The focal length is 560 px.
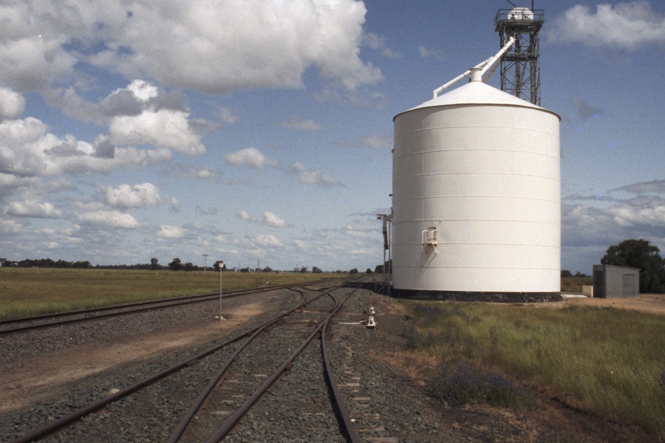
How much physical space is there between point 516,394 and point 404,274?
91.6 ft

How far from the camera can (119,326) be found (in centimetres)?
1910

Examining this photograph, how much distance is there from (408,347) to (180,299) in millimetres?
18545

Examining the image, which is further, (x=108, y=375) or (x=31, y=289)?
(x=31, y=289)

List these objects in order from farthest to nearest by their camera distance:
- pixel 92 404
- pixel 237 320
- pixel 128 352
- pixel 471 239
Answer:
pixel 471 239 > pixel 237 320 > pixel 128 352 > pixel 92 404

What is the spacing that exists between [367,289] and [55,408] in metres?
39.1

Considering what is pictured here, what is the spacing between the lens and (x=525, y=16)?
4958 cm

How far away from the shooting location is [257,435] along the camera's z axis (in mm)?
7209

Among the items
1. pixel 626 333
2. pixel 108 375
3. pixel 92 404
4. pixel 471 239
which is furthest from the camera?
pixel 471 239

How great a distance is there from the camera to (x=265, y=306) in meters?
28.6

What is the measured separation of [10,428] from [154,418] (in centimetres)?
177

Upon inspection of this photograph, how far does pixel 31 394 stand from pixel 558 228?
35.3 metres

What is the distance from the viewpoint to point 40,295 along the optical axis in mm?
34704

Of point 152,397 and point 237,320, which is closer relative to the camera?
point 152,397

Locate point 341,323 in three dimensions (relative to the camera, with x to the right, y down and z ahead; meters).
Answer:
(0.34, 3.73, 20.48)

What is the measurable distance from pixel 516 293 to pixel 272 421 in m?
29.5

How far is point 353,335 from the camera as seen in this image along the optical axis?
17475 mm

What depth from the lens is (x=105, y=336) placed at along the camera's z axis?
17084 mm

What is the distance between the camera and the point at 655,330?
1944 centimetres

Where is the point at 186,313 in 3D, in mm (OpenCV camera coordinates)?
(-6264, 3925, 24089)

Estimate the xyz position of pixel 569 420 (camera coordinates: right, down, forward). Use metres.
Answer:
(4.22, 3.52, 9.90)

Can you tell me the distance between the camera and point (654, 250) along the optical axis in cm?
6621

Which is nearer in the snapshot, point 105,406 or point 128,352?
point 105,406
